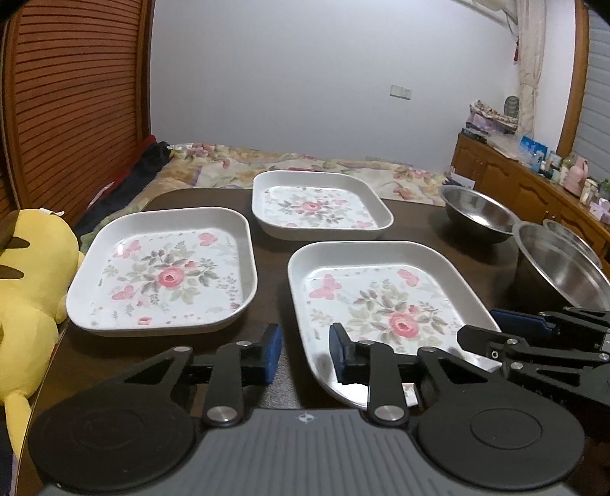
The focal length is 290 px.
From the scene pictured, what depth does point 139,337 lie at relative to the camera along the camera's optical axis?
0.160 m

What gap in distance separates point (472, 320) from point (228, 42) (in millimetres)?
2054

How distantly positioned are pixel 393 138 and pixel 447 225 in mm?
1873

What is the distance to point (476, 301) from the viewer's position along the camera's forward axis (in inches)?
7.63

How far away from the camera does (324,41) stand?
1451mm

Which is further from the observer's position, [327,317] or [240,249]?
[240,249]

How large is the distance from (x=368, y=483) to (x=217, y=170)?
1141 mm

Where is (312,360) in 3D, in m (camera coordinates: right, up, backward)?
(0.002, -0.050, -0.145)

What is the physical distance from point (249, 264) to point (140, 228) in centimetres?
13.1

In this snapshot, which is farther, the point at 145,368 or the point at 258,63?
the point at 258,63

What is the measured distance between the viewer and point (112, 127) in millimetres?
722

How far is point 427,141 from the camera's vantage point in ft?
6.311

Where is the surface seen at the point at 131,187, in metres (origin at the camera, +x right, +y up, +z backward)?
(-0.571, 0.254, -0.765)

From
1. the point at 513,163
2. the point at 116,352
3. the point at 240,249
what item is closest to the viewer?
the point at 116,352

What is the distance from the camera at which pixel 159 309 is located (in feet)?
0.588

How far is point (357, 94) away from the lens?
170.4cm

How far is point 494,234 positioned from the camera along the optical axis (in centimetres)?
27.5

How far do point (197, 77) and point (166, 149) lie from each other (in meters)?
1.020

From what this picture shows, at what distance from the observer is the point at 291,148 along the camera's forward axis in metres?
1.934

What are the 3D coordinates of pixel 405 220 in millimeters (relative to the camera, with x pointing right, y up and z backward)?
(119, 56, -332)

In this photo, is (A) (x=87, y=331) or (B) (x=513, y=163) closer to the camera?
(A) (x=87, y=331)

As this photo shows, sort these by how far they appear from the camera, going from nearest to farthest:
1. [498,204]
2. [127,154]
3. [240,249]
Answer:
[240,249] < [498,204] < [127,154]

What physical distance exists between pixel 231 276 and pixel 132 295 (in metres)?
0.081
